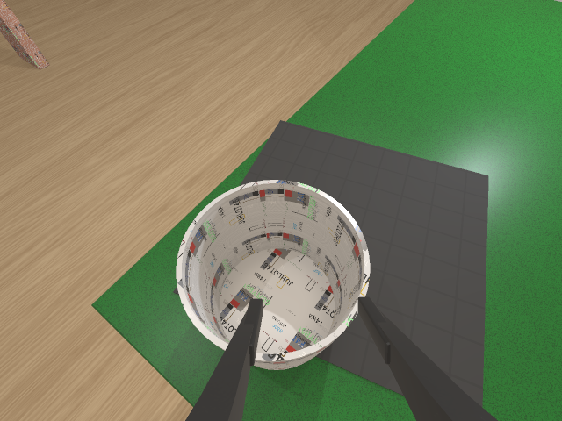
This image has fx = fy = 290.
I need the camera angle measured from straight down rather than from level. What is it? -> 33 deg
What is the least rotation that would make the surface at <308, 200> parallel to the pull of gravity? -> 1 deg
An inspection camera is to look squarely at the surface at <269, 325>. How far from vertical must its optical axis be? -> 0 deg
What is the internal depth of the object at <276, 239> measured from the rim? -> 6 in
